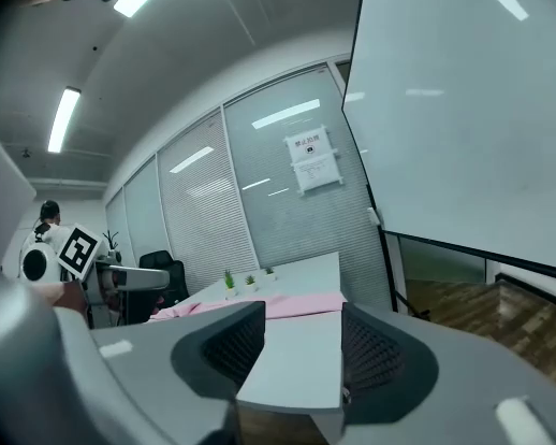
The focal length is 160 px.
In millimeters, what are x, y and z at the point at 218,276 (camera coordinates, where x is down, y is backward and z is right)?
(533, -1560, -601)

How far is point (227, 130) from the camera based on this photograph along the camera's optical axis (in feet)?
4.71

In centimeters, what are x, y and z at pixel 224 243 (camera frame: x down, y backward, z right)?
(19.3, -150.4, -49.8)

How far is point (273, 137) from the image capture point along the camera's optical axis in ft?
4.25

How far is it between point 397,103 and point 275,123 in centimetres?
108.5

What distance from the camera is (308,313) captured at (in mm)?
454

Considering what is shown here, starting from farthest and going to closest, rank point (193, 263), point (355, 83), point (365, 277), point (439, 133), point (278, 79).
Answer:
point (193, 263) → point (278, 79) → point (365, 277) → point (355, 83) → point (439, 133)

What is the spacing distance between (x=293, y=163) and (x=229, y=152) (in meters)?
0.63

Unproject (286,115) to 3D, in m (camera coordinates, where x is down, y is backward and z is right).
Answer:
(-0.909, -1.248, 0.046)

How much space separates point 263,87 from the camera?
130.2 centimetres

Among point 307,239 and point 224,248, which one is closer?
point 307,239

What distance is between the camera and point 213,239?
1.55 m

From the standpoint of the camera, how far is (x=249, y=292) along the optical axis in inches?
31.96

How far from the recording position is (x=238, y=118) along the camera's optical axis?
55.10 inches

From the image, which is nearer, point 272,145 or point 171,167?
point 272,145

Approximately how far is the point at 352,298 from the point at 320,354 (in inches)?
41.76

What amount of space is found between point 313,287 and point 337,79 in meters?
1.60

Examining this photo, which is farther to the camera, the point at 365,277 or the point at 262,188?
the point at 262,188

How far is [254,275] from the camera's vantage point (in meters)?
1.17

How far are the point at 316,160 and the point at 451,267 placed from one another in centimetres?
163.5

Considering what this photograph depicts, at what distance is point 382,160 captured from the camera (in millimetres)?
652

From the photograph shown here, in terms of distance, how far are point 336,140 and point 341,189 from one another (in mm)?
394

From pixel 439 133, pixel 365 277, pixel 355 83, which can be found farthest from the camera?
pixel 365 277
